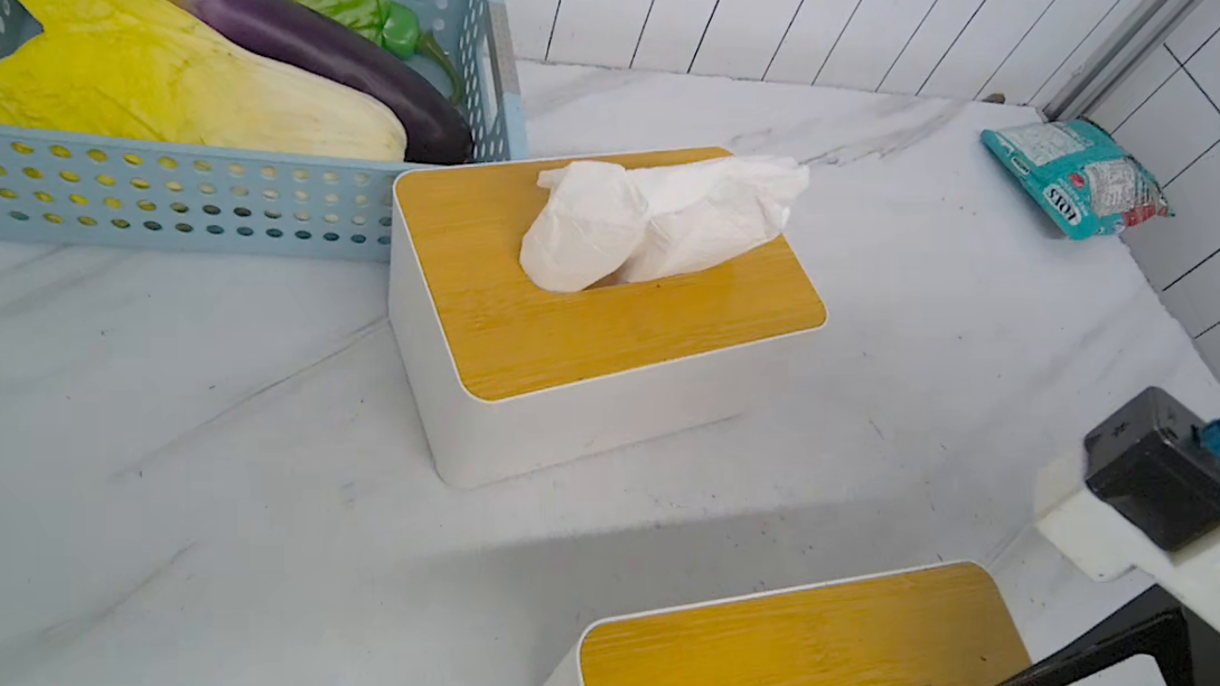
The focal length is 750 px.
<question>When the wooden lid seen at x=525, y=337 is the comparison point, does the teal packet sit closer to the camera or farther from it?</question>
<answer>farther</answer>
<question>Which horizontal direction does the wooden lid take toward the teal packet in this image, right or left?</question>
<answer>right</answer>
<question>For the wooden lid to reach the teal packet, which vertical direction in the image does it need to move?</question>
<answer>up</answer>
